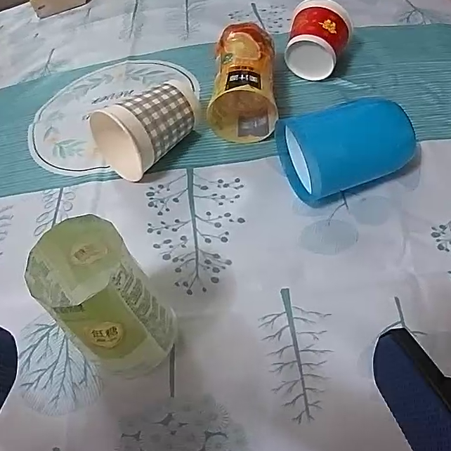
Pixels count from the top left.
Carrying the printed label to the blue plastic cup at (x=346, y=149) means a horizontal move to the right in the frame.
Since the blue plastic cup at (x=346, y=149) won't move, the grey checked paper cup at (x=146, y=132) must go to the right in the image to meet it.
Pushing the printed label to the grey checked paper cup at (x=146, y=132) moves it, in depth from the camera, farther
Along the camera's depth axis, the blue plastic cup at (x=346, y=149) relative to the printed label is farther.
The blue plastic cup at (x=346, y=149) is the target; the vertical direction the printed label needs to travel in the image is up.
